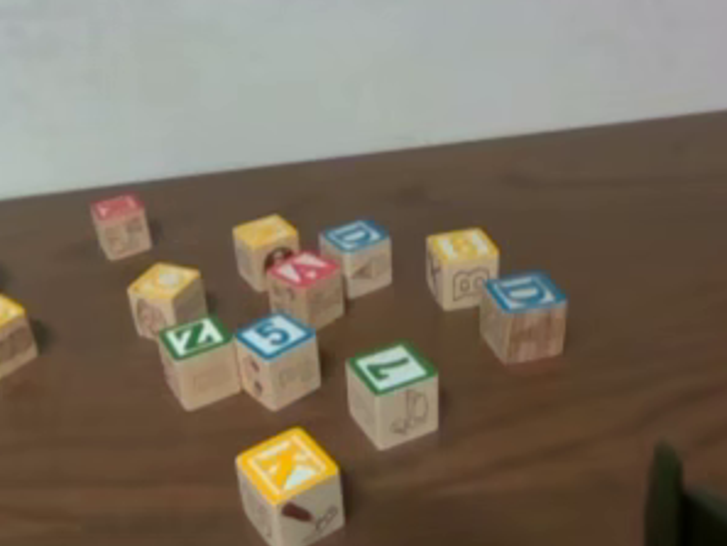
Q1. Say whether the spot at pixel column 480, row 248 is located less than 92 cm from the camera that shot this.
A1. yes

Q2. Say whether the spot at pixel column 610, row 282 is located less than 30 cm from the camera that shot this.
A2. no

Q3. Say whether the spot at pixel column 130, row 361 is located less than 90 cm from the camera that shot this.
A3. yes

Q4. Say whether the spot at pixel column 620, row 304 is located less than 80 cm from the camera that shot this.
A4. yes

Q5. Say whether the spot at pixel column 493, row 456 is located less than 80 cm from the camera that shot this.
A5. yes

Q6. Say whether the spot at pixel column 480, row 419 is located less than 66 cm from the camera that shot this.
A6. yes

